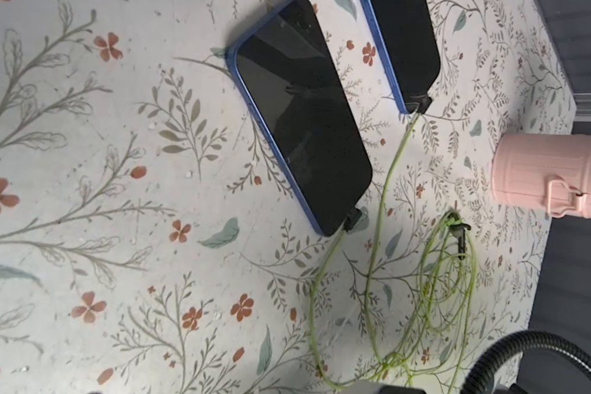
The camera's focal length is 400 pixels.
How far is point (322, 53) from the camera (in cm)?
26.1
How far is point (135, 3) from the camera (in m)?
0.19
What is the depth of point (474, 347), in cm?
53.4
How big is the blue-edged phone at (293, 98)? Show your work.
Physical size ≈ 14.7 cm
Edges: (263, 19), (342, 224)
Size in the image = √((342 − 263)² + (224 − 19)²) = 220 px
